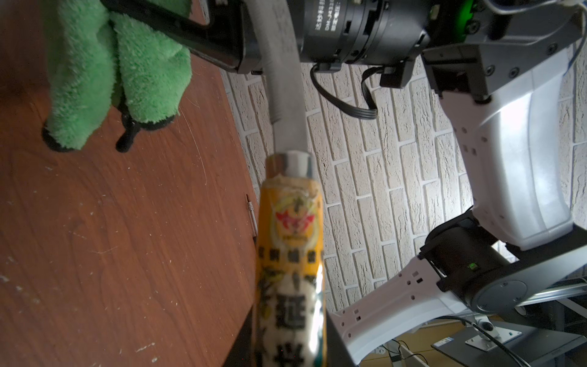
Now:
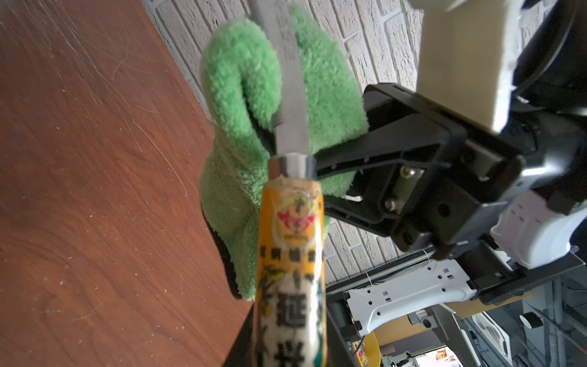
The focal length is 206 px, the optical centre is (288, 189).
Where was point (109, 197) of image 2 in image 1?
[146, 158]
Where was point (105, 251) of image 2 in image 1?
[131, 203]
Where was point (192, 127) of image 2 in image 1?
[222, 130]
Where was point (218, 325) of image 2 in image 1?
[207, 317]
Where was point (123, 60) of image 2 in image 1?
hidden
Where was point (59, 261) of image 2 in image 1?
[95, 194]
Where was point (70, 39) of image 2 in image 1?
hidden
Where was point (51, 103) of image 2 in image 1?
hidden
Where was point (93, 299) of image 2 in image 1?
[111, 240]
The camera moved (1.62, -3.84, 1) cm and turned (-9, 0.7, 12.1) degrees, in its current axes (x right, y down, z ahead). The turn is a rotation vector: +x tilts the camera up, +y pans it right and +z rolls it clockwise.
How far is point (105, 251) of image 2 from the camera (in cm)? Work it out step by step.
Same point in image 1: (131, 203)
Lens distortion: small
Without the rotation = (131, 203) rotated by (9, -0.7, -12.1) degrees = (132, 204)
Disparity in y = 204 - 251 = -47 px
Pixels from centre = 204 - 189 = 15 px
Depth = (focal length · move down - pixels from centre · move ahead) / disparity = (206 · (-3.84) - 15 · 1) / (-47) = (-791.04 - 15) / (-47) = -806.04 / (-47) = 17.1 cm
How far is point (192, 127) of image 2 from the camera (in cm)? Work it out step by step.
Same point in image 1: (222, 130)
Lens distortion: small
Without the rotation = (222, 130) rotated by (9, -0.7, -12.1) degrees = (200, 110)
Disparity in y = 110 - 127 = -17 px
Pixels from centre = 110 - 189 = -79 px
Depth = (focal length · move down - pixels from centre · move ahead) / disparity = (206 · (-3.84) - (-79) · 1) / (-17) = (-791.04 - (-79)) / (-17) = -712.04 / (-17) = 41.9 cm
